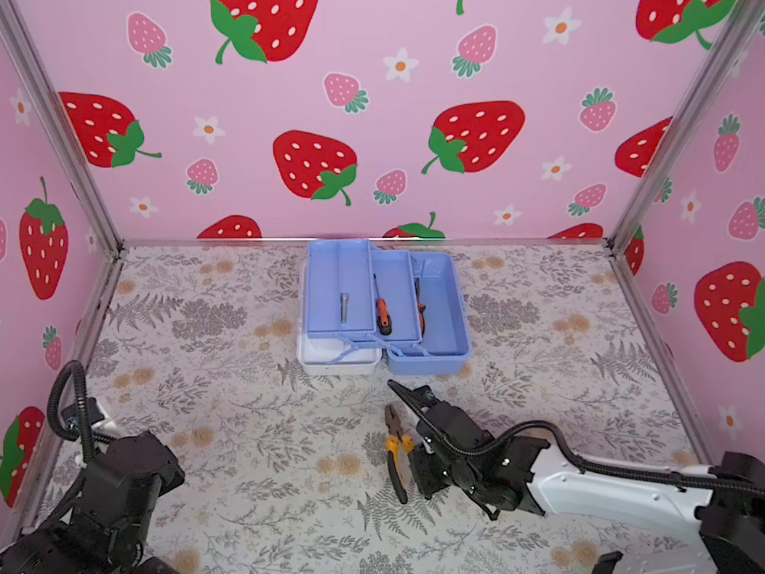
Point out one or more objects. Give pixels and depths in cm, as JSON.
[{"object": "orange handled pliers", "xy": [422, 308], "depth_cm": 110.8}, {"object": "orange screwdriver long", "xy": [383, 313], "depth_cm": 99.9}]
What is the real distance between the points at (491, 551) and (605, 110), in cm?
82.9
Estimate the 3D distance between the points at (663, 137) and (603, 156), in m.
0.111
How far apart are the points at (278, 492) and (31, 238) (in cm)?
63.2
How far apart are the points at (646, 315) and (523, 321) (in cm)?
29.7
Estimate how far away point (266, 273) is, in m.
1.187
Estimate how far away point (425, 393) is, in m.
0.793
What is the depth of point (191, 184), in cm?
116.2
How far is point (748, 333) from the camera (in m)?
0.882
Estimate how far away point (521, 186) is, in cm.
116.7
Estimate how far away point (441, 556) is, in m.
0.816
